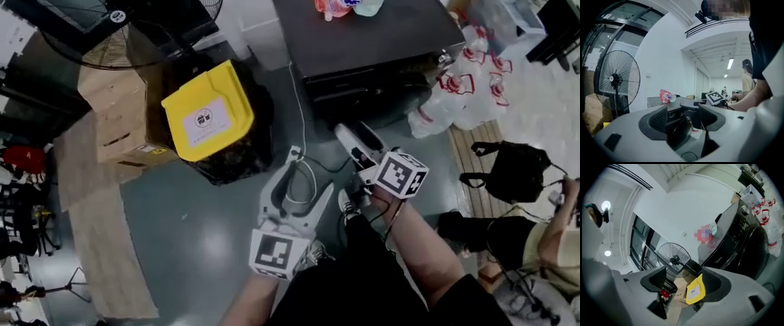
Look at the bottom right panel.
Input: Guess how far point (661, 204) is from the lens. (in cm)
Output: About 110.3 centimetres from the camera.
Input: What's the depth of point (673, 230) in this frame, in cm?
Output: 112.6 centimetres from the camera.
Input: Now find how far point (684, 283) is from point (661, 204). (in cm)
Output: The distance is about 229.5 centimetres.
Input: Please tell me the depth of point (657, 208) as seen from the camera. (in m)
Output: That's 1.147 metres.
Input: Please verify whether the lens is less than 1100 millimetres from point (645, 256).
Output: No.
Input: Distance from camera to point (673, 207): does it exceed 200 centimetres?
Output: No.
